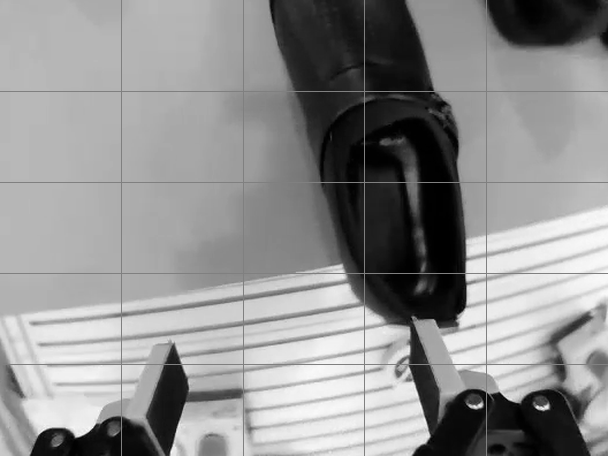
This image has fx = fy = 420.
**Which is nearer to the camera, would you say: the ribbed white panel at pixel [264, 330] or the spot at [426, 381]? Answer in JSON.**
{"estimate": "spot at [426, 381]"}

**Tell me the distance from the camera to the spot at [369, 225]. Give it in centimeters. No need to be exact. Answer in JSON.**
{"estimate_cm": 22}

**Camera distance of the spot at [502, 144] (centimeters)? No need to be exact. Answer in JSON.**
{"estimate_cm": 28}

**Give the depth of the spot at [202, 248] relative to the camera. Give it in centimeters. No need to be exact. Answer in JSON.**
{"estimate_cm": 28}

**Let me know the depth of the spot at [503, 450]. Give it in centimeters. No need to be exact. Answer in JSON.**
{"estimate_cm": 9}

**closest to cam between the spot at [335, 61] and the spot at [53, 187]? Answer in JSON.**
{"estimate": "spot at [335, 61]"}

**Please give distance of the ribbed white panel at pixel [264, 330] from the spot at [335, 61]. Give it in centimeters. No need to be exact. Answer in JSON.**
{"estimate_cm": 33}

